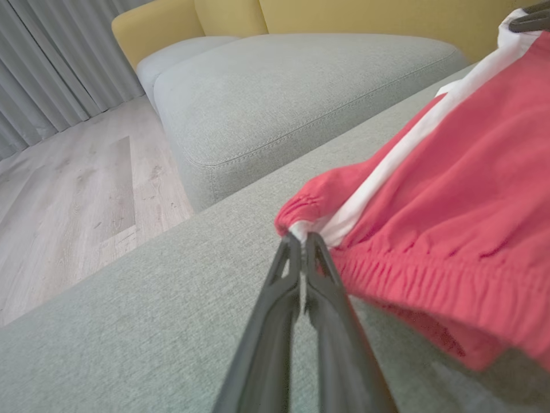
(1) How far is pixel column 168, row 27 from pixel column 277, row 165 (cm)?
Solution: 235.3 cm
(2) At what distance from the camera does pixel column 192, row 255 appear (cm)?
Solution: 19.5 cm
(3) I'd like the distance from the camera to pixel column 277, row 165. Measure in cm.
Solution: 41.2 cm
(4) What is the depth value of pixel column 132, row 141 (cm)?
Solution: 182.9 cm
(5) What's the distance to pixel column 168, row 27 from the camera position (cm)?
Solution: 220.9 cm
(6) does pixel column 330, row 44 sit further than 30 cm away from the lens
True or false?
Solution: true
